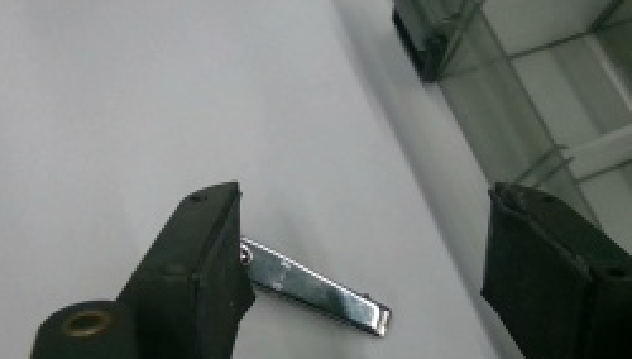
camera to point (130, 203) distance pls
16.4 cm
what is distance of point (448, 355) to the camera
15.4 cm
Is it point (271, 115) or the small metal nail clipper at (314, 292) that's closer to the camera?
The small metal nail clipper at (314, 292)
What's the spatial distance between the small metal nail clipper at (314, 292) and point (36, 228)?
8.3 cm
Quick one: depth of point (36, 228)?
16.0 cm
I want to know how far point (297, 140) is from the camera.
17.6 cm
